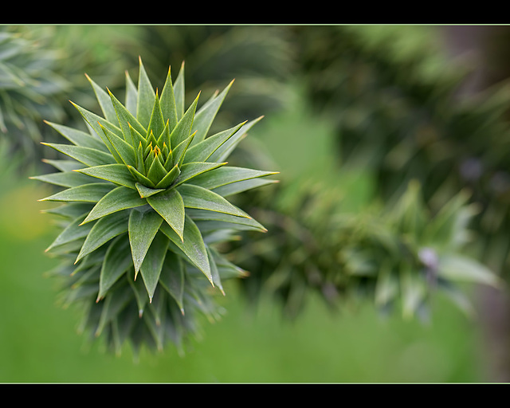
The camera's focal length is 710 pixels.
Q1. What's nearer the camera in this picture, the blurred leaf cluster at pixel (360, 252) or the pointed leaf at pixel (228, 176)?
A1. pointed leaf

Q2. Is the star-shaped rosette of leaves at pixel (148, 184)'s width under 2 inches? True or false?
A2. false

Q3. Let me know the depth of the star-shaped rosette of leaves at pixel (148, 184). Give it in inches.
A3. 10.4

